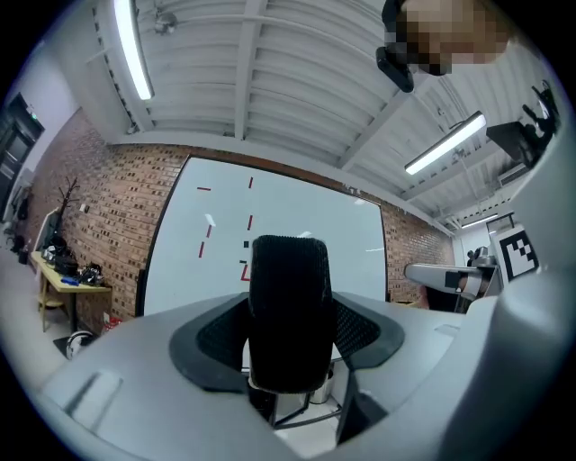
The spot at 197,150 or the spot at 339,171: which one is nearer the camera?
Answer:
The spot at 197,150
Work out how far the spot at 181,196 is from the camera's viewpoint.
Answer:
Around 49.3 centimetres
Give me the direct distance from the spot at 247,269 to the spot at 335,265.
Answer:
Around 39.3 centimetres
